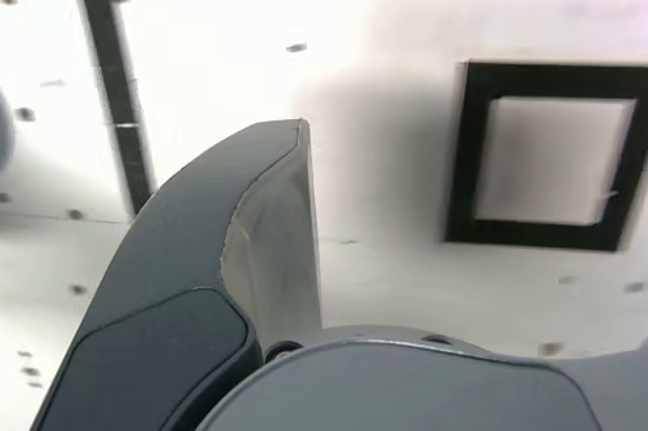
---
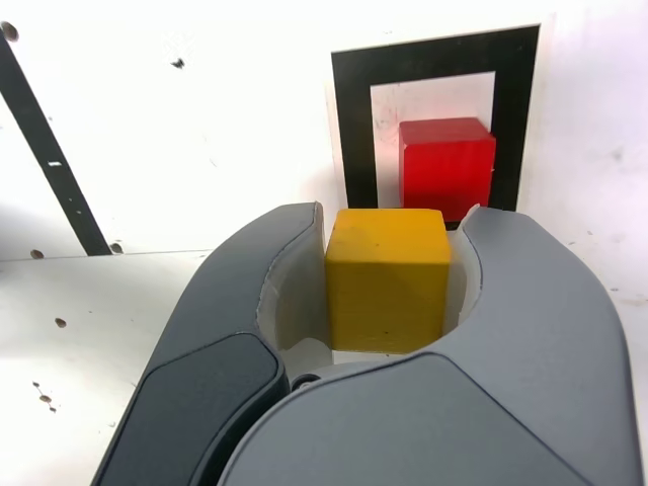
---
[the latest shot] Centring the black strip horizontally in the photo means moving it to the right.
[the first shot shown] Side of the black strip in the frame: right.
